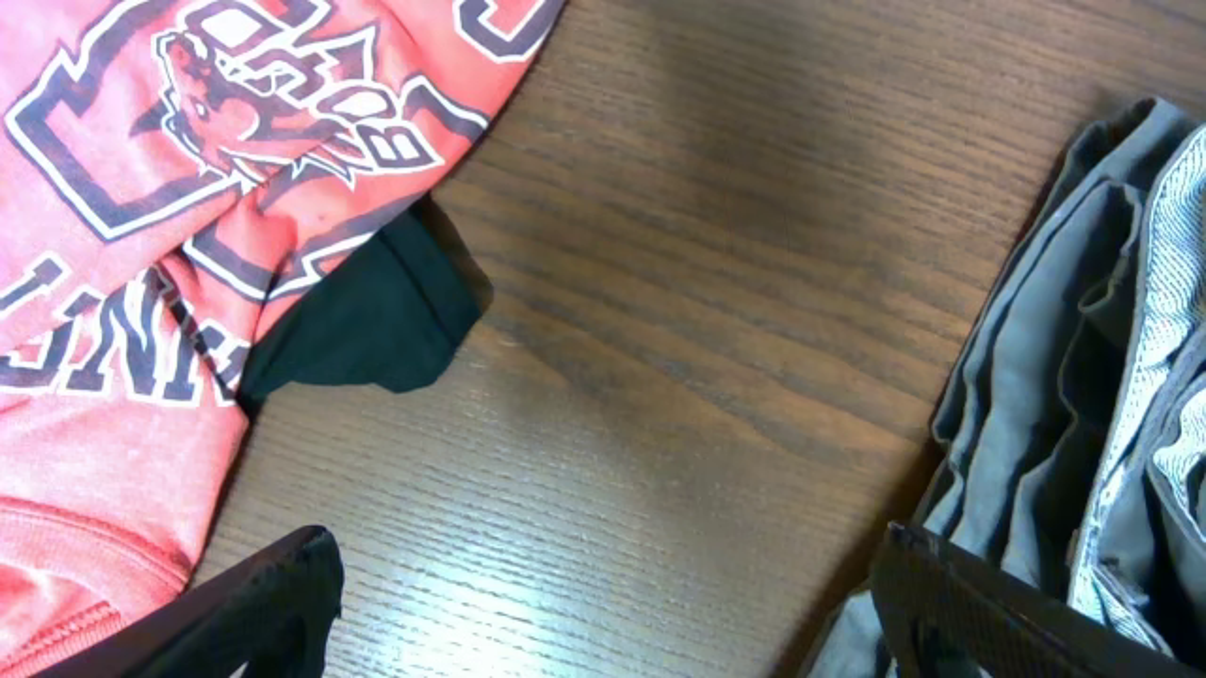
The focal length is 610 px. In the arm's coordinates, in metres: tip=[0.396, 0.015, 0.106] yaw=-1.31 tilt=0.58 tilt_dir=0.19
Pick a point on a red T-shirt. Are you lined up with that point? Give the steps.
Red T-shirt: pixel (232, 129)
Going straight down, the gripper lands at: (588, 478)
Gap right in the picture ~ -0.114 m
Gap up in the picture ~ 0.110 m
Picture right, in the arm's axes = (cos(yaw), sin(yaw)) = (cos(-1.31), sin(-1.31)) = (0.258, -0.966)
Picture up, in the arm's axes = (-sin(yaw), cos(yaw)) = (0.966, 0.258)
Move = gap right * picture right + gap up * picture up = -0.114 * (0.258, -0.966) + 0.110 * (0.966, 0.258) = (0.077, 0.139) m
New position = tip + move = (0.396, 0.015) + (0.077, 0.139) = (0.473, 0.154) m
Length of the move = sqrt(0.077**2 + 0.139**2) = 0.159 m
Lined up (within 0.02 m)? 0.159 >= 0.02, so no
